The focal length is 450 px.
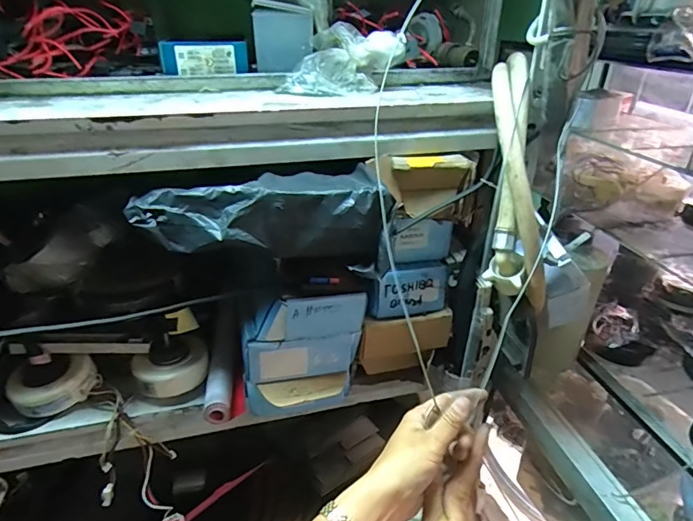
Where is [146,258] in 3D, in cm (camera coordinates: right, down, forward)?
(-26.4, -0.2, 59.8)

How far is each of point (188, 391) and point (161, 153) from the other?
0.30 metres

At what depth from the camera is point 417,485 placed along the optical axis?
0.39 meters

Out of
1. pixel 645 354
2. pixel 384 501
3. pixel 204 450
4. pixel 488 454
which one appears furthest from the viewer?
pixel 488 454

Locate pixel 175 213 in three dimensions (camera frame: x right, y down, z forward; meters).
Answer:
(-0.156, -0.042, 0.413)

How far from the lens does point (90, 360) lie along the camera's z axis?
1.805 feet

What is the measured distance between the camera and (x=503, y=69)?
0.48m

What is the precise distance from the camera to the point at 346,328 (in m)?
0.51

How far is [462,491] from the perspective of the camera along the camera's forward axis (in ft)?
1.39

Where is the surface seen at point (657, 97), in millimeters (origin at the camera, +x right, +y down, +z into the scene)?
(525, -275, 763)

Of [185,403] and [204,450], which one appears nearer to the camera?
[185,403]

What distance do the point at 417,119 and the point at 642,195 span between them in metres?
0.42

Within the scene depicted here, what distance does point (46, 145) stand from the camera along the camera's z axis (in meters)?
0.38

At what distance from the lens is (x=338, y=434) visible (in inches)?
30.60

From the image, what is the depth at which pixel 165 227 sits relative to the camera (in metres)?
0.41

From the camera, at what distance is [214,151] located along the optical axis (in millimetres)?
421

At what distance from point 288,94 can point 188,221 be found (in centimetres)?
18.5

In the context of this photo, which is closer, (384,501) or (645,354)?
(384,501)

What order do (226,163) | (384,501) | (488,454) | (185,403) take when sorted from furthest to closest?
(488,454) → (185,403) → (226,163) → (384,501)

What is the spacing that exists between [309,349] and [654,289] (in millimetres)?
537

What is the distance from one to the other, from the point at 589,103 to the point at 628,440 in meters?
0.54

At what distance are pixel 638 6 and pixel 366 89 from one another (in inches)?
15.27
